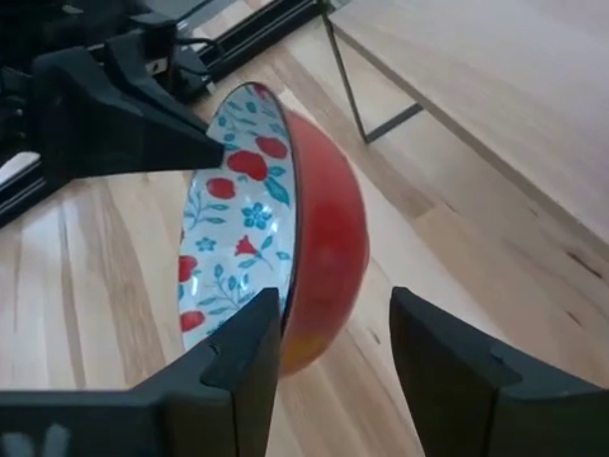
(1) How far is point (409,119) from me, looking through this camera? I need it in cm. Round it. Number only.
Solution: 44
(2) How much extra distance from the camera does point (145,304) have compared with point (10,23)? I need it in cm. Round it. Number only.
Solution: 26
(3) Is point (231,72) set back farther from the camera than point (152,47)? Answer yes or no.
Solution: yes
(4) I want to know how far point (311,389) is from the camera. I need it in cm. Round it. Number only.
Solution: 33
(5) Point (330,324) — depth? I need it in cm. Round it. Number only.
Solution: 13
